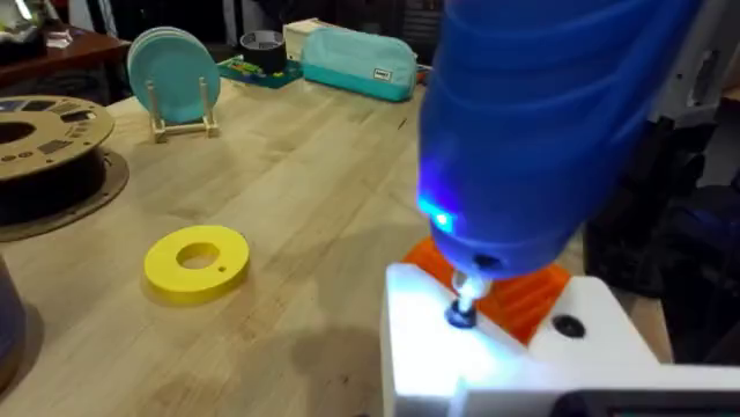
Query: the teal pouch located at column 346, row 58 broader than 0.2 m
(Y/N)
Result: N
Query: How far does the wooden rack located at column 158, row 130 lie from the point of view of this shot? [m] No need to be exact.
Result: Somewhere near 0.57 m.
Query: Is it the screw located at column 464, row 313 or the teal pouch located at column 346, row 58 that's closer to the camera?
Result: The screw.
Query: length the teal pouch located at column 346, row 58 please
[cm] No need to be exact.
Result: I'd put the teal pouch located at column 346, row 58 at 22 cm.
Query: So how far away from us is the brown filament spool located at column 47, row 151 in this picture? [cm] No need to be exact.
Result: 41 cm or so.
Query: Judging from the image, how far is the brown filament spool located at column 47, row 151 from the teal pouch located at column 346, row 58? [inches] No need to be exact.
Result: About 20 in.
